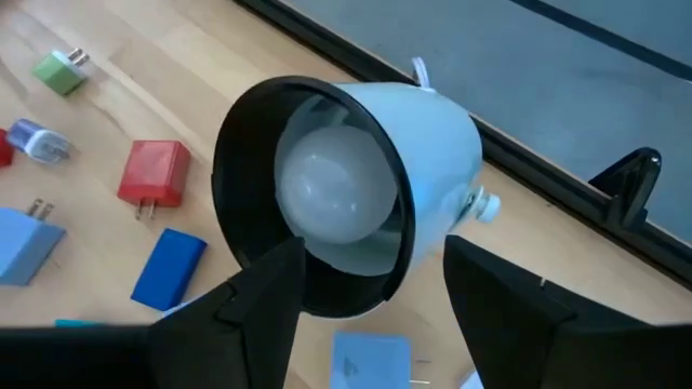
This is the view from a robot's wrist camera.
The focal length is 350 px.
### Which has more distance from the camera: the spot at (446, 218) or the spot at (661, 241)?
spot at (661, 241)

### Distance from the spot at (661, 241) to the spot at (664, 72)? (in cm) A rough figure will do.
153

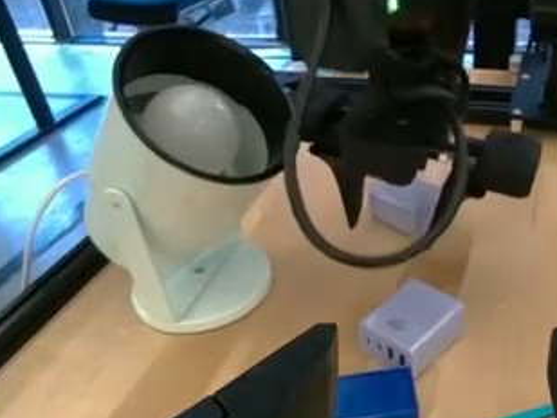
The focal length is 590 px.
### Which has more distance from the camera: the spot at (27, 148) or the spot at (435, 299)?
spot at (27, 148)

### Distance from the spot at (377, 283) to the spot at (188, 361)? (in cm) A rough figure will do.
15

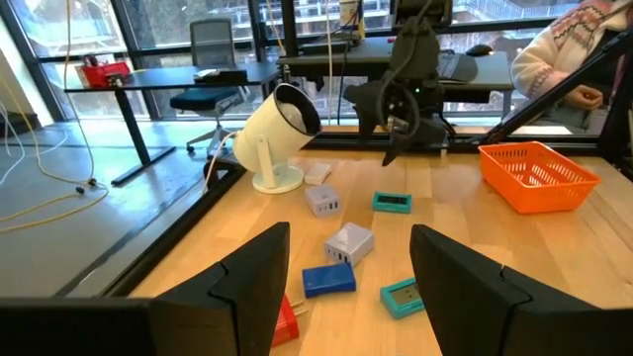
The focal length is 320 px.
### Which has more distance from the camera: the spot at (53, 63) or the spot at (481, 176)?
spot at (53, 63)

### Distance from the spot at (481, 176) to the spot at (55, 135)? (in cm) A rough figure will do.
483

